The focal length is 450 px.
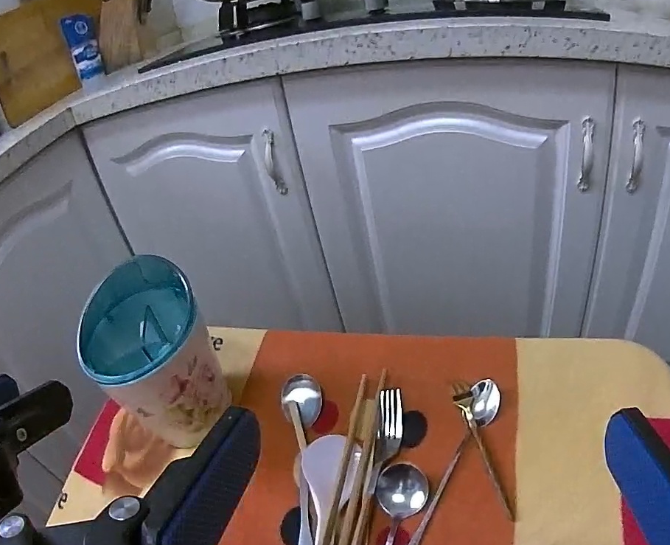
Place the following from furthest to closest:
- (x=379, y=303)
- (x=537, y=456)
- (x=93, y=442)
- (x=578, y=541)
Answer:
(x=379, y=303) > (x=93, y=442) > (x=537, y=456) > (x=578, y=541)

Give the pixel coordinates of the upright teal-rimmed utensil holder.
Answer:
(149, 355)

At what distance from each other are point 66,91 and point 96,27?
7.29 inches

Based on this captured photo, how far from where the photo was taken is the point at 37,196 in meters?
0.682

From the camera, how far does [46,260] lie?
2.332 ft

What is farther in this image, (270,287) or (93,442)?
(270,287)

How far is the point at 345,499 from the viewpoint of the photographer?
317mm

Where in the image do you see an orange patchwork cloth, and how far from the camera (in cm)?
[569,503], 27.3 cm

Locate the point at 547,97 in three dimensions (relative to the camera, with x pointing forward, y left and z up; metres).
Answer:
(0.496, -0.257, 0.224)

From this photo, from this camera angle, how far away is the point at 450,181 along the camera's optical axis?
0.616 metres

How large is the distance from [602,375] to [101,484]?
0.499 m

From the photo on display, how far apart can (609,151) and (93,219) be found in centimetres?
90.7

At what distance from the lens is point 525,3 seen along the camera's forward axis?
1.844 feet

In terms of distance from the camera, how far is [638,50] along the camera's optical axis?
395mm

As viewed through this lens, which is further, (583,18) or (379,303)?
(379,303)

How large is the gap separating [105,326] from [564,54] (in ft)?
1.858

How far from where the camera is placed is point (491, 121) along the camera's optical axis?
544 millimetres

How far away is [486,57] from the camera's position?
48.8 cm

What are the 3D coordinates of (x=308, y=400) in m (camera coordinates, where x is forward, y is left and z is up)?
(0.400, 0.026, -0.115)
